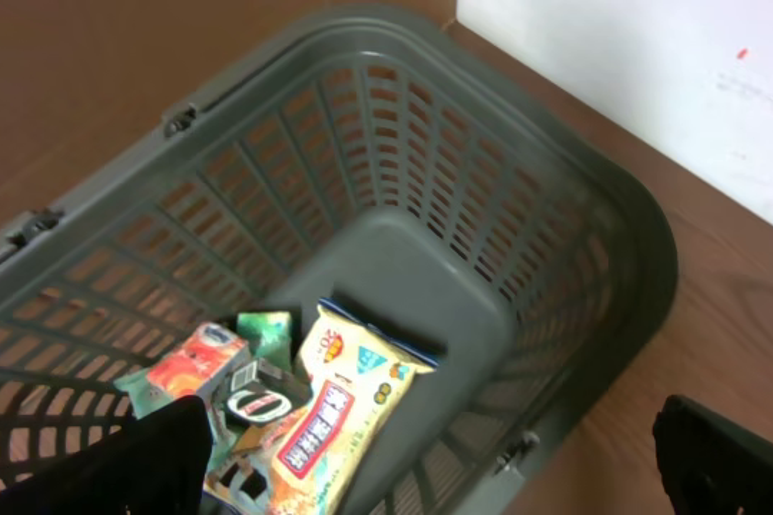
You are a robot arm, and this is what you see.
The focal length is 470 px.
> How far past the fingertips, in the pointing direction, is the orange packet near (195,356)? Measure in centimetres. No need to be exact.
26
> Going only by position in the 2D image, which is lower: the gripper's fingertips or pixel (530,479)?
Pixel (530,479).
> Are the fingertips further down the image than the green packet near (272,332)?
Yes.
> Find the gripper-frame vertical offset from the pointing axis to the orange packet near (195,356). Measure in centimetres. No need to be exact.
down by 19
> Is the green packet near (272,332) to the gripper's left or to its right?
left
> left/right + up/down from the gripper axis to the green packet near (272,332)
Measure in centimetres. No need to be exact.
left by 15, down by 20
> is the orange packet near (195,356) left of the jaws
Yes.
